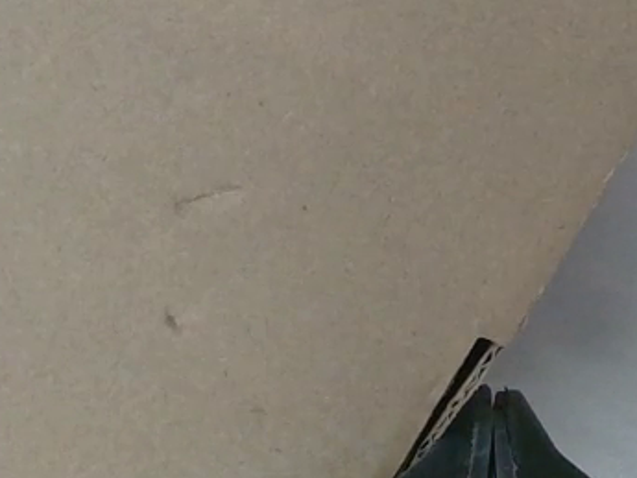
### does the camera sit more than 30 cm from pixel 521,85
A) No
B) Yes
A

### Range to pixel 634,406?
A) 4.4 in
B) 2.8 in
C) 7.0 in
C

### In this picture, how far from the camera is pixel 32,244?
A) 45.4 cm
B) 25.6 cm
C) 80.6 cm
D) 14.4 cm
D

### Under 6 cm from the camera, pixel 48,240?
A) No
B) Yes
A

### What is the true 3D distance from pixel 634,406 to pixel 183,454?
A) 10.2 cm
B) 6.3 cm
A

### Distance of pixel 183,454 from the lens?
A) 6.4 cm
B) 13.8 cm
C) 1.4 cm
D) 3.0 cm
B

